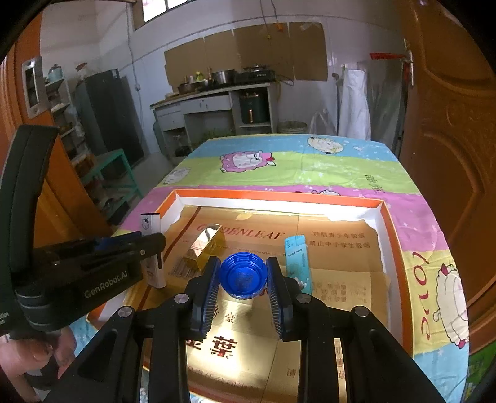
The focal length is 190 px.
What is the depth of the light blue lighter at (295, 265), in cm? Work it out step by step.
Physical size: about 2.2 cm
Edge pixels: (285, 267), (308, 264)
Size in pixels = sqrt((308 - 285)^2 + (267 - 264)^2) = 23 px
Distance from the camera = focal length * physical size / size in pixels = 190 * 2.2 / 23 = 18.2 cm
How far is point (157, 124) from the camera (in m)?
1.888
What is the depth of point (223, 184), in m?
0.335
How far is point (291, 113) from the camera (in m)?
1.713
